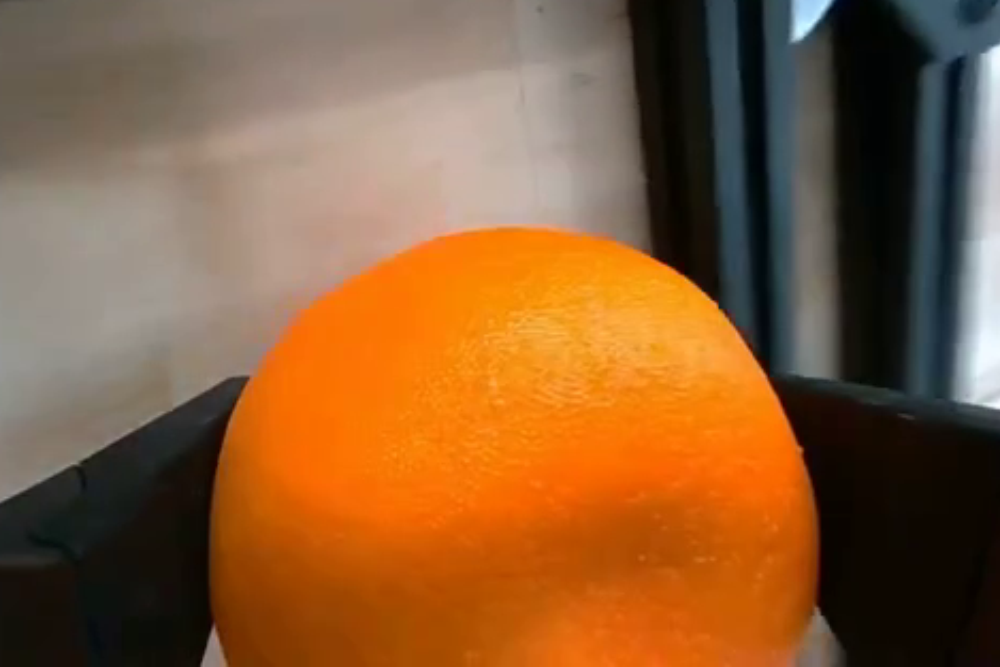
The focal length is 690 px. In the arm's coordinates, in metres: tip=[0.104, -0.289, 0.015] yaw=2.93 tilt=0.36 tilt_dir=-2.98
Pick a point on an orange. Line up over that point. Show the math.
Orange: pixel (517, 457)
Where the gripper would land: (492, 400)
Error right in the image ≈ -0.013 m (measured parallel to the ground, though from here the point appears right of the landing spot)
Error up in the image ≈ 0.010 m (measured parallel to the ground, though from here the point appears below the landing spot)
Image right, in the arm's axes = (cos(yaw), sin(yaw)) = (cos(2.93), sin(2.93)) = (-0.978, 0.210)
Image up, in the arm's axes = (-sin(yaw), cos(yaw)) = (-0.210, -0.978)
Move = error right * image right + error up * image up = -0.013 * (-0.978, 0.210) + 0.010 * (-0.210, -0.978) = (0.011, -0.013) m
Target = tip + move = (0.104, -0.289) + (0.011, -0.013) = (0.115, -0.302) m
Distance to move = sqrt(0.011^2 + (-0.013)^2) = 0.017 m
Lined up before the move (within 0.02 m)? 0.017 < 0.02, so yes
